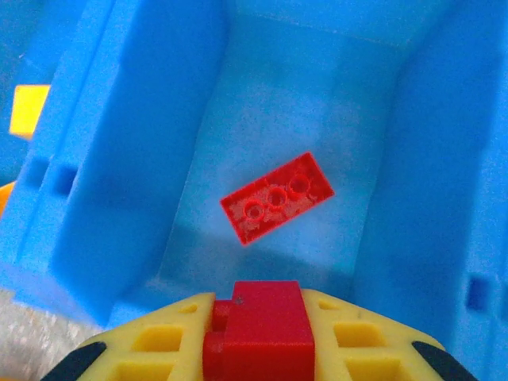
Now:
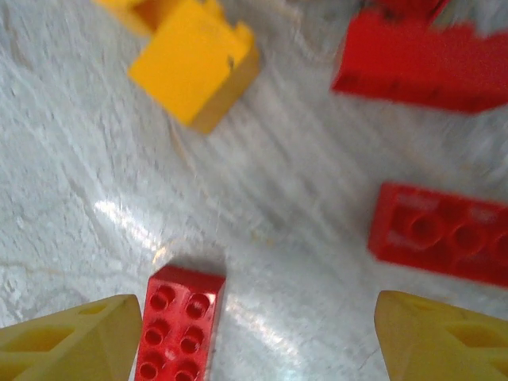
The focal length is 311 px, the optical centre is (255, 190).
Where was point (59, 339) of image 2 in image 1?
on the gripper
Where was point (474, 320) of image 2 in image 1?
on the gripper
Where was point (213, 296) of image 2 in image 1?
out of view
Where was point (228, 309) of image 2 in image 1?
out of view
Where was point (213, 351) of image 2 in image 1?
out of view
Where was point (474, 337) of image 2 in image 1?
on the gripper
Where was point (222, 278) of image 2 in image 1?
out of view
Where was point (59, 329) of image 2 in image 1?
on the gripper
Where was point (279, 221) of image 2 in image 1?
out of view
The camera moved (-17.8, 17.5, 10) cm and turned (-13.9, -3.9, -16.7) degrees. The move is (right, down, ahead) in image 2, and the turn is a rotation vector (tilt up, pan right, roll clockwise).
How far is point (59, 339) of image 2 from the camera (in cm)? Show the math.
In image 1: it moves with the camera, so can't triangulate
Depth by eye ≈ 7.1 cm
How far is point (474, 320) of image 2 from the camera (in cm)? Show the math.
In image 1: it moves with the camera, so can't triangulate
Depth by eye ≈ 7.1 cm
